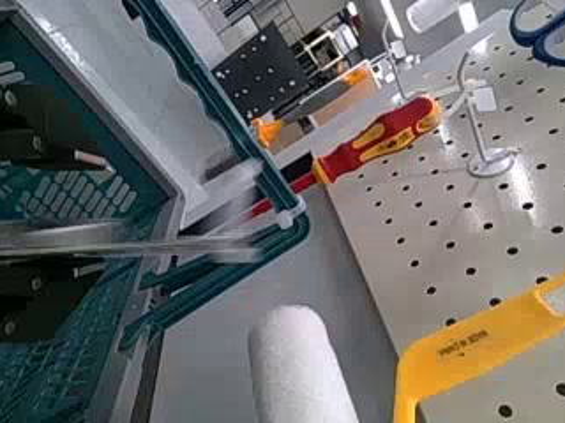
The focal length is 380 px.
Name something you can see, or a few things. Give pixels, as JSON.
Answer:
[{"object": "card", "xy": [115, 238]}]

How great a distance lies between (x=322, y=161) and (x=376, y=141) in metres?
0.044

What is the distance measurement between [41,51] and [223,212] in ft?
1.017

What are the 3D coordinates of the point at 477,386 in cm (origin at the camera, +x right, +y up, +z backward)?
(10.7, -9.7, -21.5)

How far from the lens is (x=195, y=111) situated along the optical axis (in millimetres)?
3450

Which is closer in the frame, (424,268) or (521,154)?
(424,268)

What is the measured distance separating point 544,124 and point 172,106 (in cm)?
302.1

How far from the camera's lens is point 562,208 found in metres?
0.263

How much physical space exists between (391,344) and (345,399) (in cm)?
14.5

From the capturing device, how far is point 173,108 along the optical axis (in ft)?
10.004

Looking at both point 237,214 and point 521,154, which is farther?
point 237,214

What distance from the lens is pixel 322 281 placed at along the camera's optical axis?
0.380m

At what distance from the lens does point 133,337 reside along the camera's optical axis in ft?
0.660

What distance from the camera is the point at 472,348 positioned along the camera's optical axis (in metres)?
0.156

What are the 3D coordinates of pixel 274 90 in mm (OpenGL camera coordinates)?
(-95, 1350, -4261)

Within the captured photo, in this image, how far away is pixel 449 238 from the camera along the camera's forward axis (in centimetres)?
29.6

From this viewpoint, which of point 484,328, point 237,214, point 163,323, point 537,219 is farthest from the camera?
point 237,214

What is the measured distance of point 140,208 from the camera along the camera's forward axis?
0.352m
